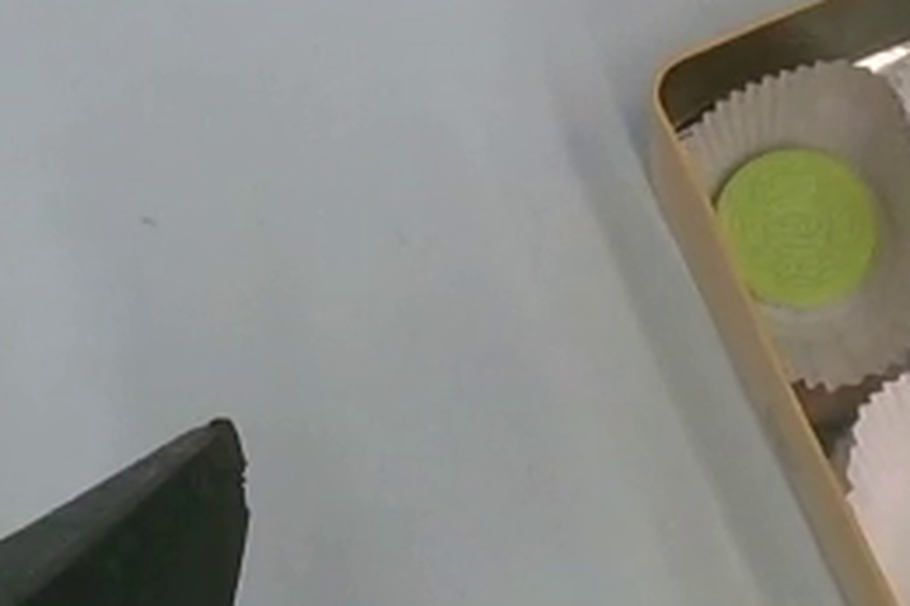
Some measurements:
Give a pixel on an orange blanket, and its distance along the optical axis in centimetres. I can't find the orange blanket in this picture.
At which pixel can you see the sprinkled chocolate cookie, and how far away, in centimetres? I can't answer that: there isn't a sprinkled chocolate cookie in the photo.
What would you say the width of the green cookie is in centimetres? Roughly is fine. 4 cm.
